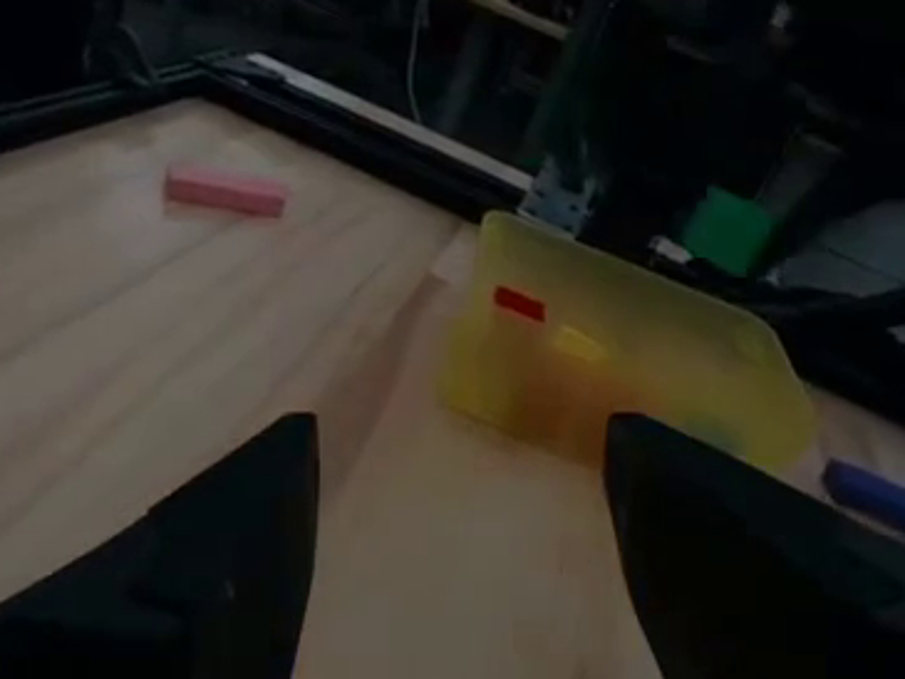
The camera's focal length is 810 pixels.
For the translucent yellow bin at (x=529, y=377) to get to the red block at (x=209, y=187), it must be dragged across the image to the left.
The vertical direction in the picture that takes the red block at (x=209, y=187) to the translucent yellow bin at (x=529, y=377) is down.
